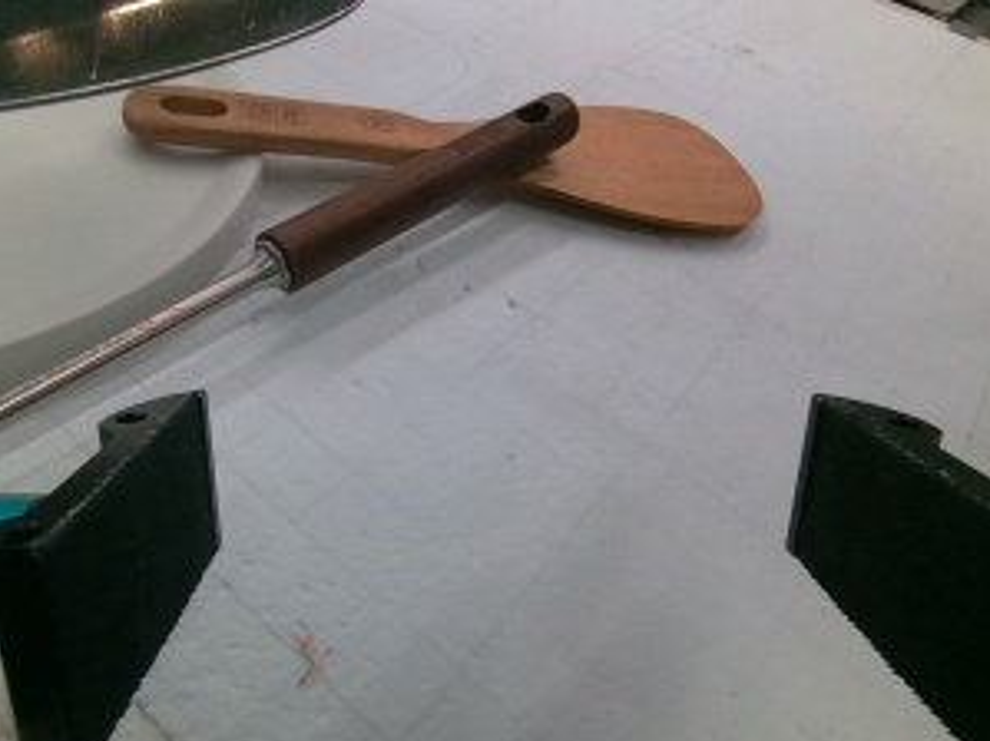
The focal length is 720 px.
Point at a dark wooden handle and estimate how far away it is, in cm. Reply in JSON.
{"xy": [359, 219], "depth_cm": 19.1}
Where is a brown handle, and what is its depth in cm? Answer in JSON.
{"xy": [173, 114], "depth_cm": 22.3}
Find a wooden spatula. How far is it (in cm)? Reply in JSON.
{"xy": [647, 170], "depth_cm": 26.3}
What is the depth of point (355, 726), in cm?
13.0
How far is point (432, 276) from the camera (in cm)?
21.7
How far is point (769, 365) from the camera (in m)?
0.216
